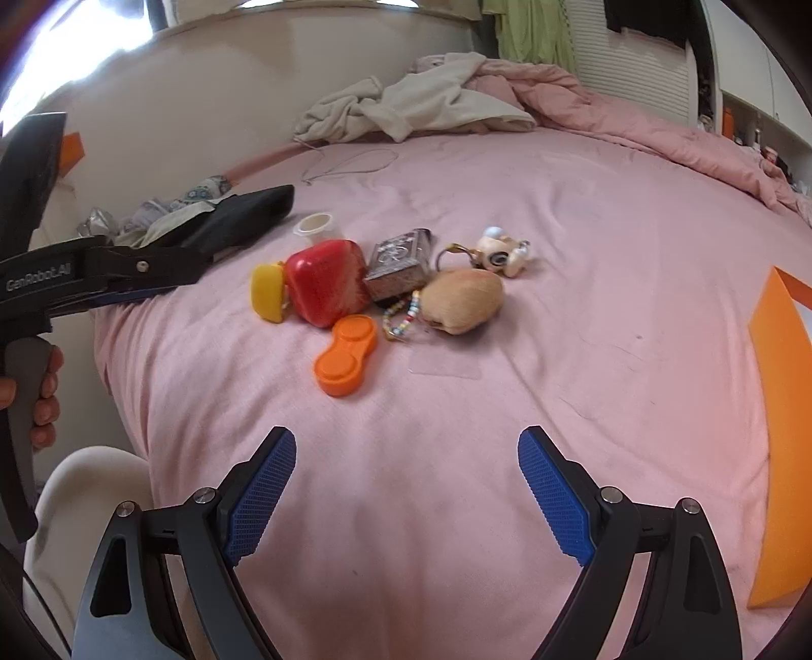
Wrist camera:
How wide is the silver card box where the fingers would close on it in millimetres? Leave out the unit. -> 52
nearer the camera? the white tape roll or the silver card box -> silver card box
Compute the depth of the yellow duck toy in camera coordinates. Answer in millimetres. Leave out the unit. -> 219
